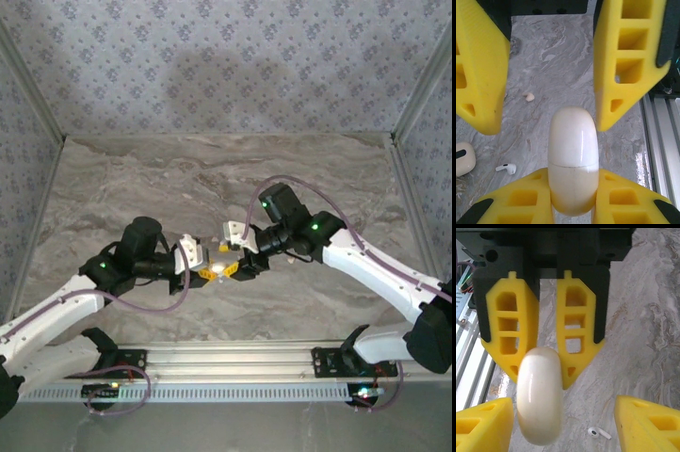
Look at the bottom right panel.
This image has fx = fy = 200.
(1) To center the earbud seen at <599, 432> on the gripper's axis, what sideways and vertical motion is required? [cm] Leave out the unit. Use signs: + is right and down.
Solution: (+5.1, +16.8)
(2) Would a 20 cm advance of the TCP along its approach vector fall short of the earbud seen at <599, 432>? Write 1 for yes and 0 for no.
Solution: 0
